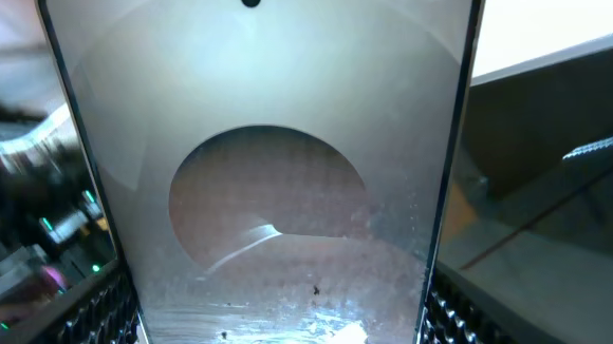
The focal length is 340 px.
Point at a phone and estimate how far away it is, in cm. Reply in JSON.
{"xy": [265, 79], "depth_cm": 6.9}
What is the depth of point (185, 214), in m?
0.08
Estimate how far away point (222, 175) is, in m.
0.08
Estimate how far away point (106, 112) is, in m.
0.07
